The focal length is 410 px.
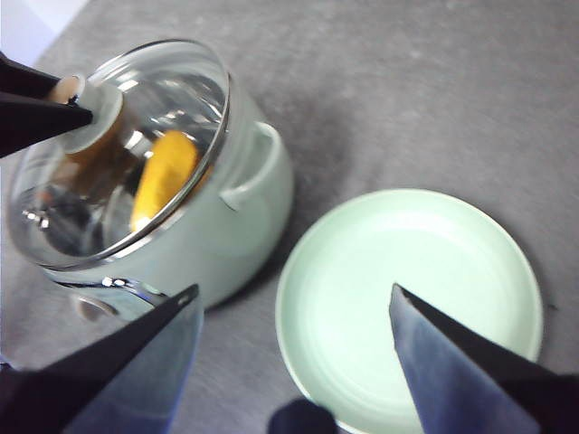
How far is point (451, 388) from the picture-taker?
0.301ft

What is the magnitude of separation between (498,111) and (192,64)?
1.008 ft

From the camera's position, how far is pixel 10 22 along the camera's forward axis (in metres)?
0.93

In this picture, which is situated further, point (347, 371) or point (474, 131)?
point (474, 131)

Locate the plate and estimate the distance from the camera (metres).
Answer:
(389, 253), 0.364 metres

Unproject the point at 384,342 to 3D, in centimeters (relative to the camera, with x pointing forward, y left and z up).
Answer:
(32.9, -7.0, -10.2)

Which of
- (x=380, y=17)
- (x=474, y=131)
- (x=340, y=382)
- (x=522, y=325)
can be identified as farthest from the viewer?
(x=380, y=17)

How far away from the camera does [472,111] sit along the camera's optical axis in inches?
16.25

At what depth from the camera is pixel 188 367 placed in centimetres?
11.6

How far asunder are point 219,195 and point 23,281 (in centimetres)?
39.5

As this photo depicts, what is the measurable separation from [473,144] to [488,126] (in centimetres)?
2.4

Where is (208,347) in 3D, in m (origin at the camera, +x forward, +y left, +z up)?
(0.393, 0.085, -0.127)

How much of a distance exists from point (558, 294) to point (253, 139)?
0.859 ft

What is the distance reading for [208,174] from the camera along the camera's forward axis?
12.09 inches

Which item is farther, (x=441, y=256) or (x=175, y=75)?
(x=175, y=75)

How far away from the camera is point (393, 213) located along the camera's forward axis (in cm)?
37.2

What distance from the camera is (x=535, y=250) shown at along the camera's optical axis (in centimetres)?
32.4

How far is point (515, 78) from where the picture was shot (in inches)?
16.25
